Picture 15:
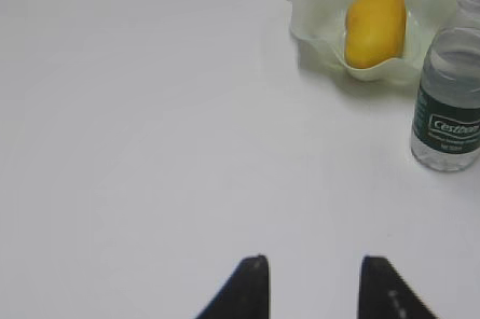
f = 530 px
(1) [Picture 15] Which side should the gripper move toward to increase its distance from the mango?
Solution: Left.
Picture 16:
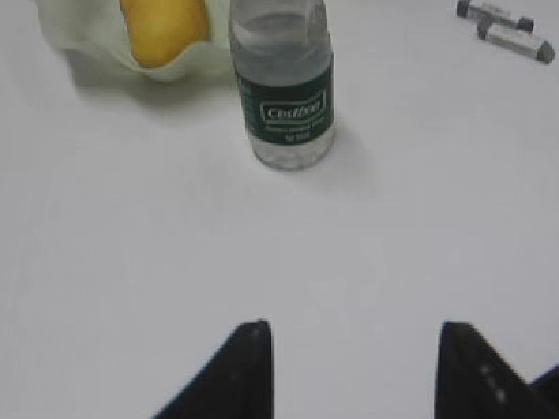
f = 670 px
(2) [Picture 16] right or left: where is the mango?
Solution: Left.
